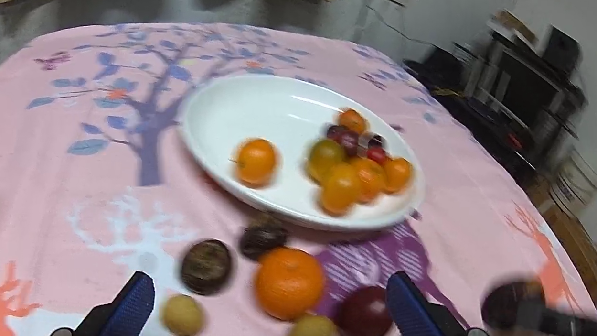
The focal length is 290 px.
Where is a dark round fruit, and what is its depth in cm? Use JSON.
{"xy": [206, 265], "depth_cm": 17.9}
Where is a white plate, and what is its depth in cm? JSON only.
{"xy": [288, 112], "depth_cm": 35.9}
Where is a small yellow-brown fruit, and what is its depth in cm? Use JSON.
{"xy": [182, 314], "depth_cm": 15.1}
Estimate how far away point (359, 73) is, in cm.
57.4
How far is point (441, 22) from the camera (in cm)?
111.3
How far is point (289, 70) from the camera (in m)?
0.480
